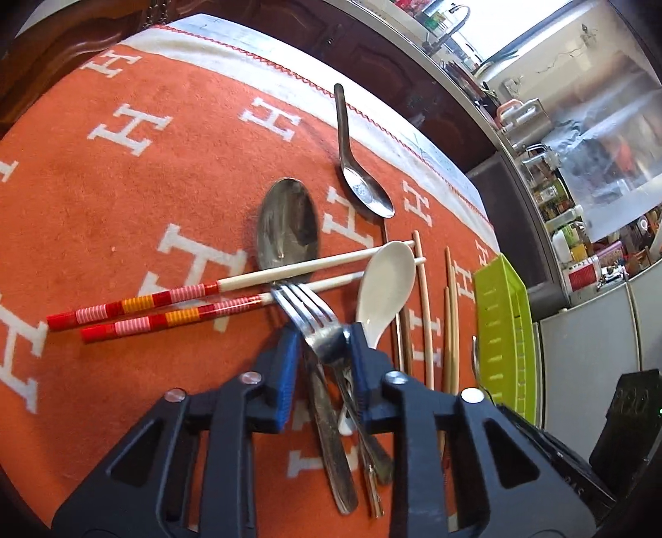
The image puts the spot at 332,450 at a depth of eleven centimetres.
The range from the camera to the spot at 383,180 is twenty-four centimetres.
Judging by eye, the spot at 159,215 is eleven centimetres from the camera.
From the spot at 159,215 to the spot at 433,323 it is twenty-one centimetres.
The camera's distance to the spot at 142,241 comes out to ten centimetres.
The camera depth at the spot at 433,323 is twenty centimetres.
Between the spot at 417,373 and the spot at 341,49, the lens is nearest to the spot at 417,373.
